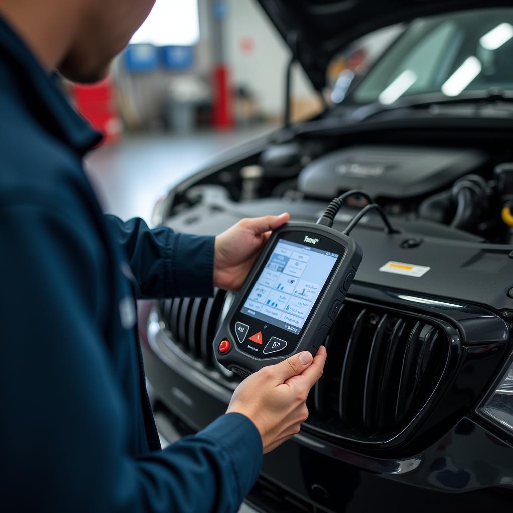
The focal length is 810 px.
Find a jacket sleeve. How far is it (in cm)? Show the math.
Position in the image: (166, 259)
Opposite edges: (105, 217), (213, 285)
Span in pixels = √((213 − 105)² + (285 − 217)²) = 128 px
Physical span ≈ 21.0 cm
Depth = focal length × physical span / span in pixels = 810 × 21.0 / 128 = 132.9 cm
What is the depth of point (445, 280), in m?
1.310
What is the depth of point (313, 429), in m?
1.320
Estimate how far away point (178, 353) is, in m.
1.580
